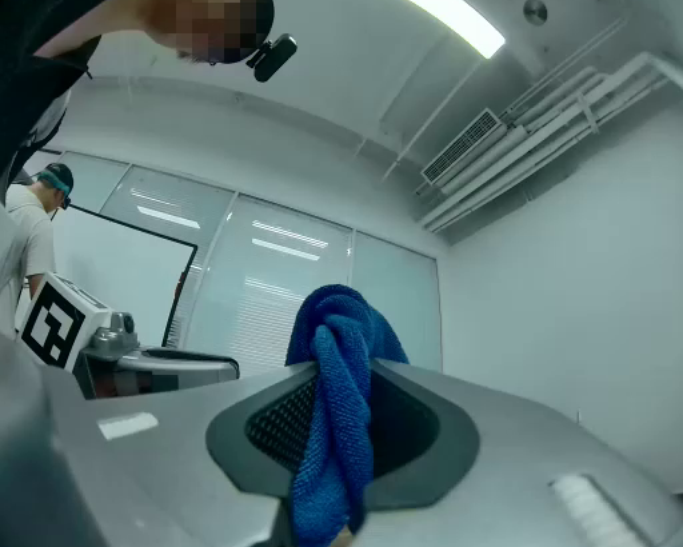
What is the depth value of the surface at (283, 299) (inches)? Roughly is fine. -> The camera is separated from the surface at (283, 299) by 53 in.
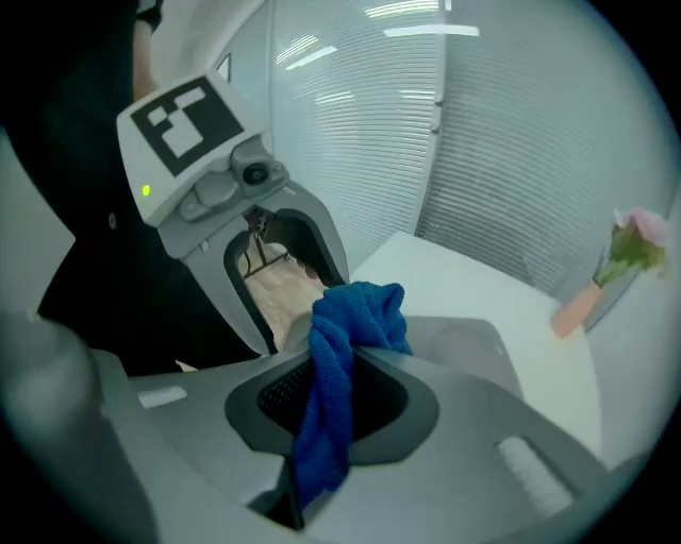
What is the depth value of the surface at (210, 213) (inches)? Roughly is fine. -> The camera is separated from the surface at (210, 213) by 3 in.
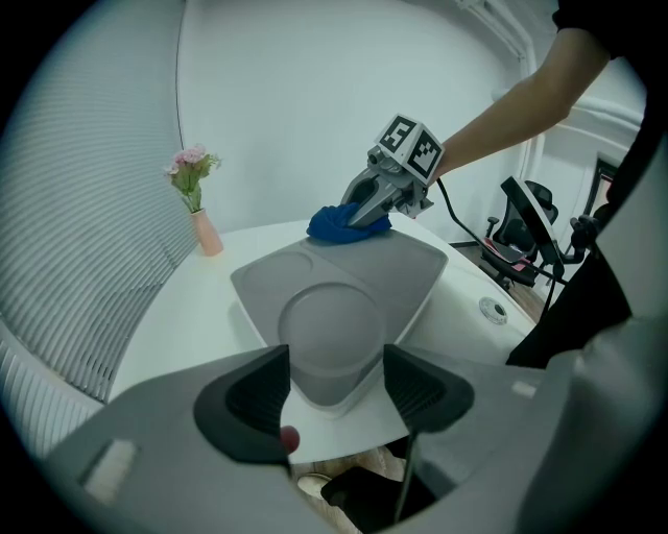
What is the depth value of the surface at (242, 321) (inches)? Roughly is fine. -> The camera is separated from the surface at (242, 321) by 9 in.
